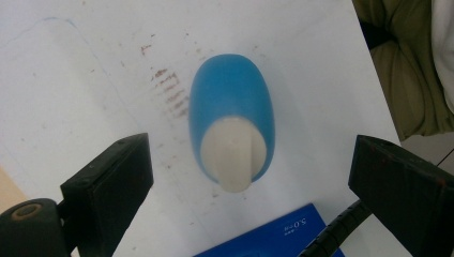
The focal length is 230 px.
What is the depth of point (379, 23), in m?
0.46
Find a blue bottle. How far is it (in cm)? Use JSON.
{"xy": [230, 108], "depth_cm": 12.4}
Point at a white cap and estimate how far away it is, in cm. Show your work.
Location: (233, 147)
Edges: (209, 127), (255, 173)
Span in pixels = sqrt((255 - 209)**2 + (173 - 127)**2) = 65 px
Real span ~ 3.2 cm
Depth = focal length * real span / span in pixels = 230 * 3.2 / 65 = 11.3 cm
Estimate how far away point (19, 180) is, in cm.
32.3
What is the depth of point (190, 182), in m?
0.32
